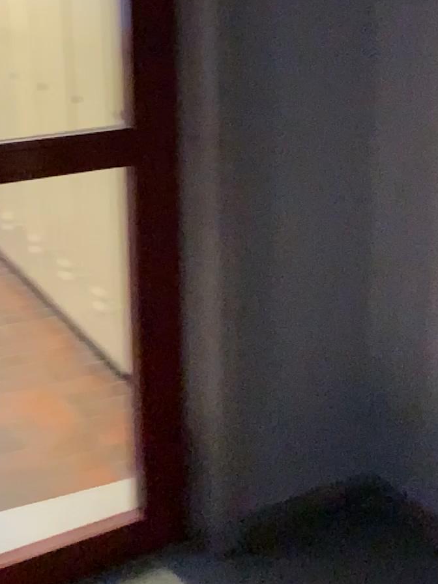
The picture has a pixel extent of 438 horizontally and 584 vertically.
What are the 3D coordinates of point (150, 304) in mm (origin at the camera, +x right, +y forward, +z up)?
(-163, 2493, -30)

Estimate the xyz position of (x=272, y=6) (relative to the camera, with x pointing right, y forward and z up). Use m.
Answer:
(0.13, 2.40, 0.67)

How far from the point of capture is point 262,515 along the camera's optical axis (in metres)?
2.81

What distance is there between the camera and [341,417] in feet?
9.52

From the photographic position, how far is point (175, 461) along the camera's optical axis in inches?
105

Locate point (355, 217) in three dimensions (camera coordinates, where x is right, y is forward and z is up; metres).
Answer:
(0.36, 2.73, 0.20)

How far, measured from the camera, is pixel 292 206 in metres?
2.60

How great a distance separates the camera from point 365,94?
8.56 ft

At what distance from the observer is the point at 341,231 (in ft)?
8.93

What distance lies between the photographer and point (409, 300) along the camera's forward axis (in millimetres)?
2636

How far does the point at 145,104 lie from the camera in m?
2.34

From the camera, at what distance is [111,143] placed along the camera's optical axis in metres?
2.35
